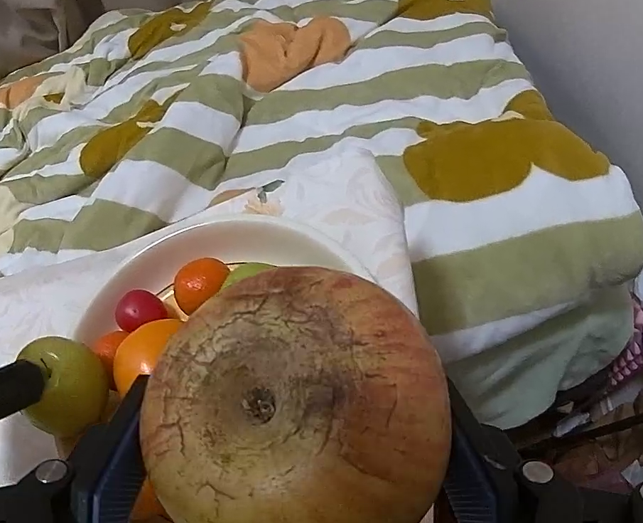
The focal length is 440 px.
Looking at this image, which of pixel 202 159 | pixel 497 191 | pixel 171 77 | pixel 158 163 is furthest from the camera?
pixel 171 77

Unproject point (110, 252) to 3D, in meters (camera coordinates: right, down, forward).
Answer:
(-0.177, -0.008, 0.338)

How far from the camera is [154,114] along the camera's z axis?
0.69m

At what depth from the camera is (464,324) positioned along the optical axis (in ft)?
1.31

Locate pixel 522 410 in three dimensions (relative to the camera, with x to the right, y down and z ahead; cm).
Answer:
(27.7, 19.9, 52.6)

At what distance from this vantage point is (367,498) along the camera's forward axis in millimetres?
67

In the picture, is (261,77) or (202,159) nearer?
(202,159)

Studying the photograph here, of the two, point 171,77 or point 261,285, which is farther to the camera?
point 171,77

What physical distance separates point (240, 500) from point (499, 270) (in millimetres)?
368

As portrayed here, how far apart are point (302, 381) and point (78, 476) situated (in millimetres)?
49

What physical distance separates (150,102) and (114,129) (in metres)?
0.09

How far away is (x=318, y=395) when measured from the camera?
0.07 m

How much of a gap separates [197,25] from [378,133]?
0.66m

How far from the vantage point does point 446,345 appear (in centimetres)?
41.1

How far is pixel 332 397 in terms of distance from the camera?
0.07 m

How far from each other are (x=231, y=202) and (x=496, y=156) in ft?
0.88

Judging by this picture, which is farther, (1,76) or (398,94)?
(1,76)

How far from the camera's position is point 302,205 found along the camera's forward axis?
302mm

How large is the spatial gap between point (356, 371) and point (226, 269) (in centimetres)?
18.3

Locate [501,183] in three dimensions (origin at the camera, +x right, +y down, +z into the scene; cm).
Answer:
(17.7, -7.7, 40.0)

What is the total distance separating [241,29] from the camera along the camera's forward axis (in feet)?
2.63

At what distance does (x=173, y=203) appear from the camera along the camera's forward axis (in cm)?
56.6

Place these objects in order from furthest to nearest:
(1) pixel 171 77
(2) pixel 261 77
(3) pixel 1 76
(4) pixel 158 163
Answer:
(3) pixel 1 76
(1) pixel 171 77
(2) pixel 261 77
(4) pixel 158 163
